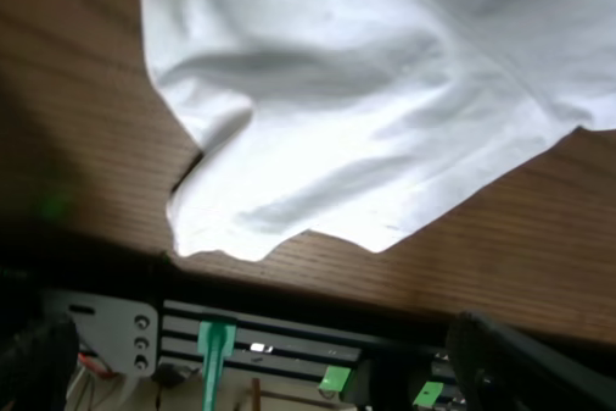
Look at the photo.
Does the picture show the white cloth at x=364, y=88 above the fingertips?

yes

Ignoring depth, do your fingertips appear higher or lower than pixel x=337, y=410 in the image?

higher

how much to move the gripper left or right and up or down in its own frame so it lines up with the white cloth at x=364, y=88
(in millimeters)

right 47 millimeters / up 35 millimeters

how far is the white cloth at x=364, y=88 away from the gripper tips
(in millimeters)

approximately 127 millimeters

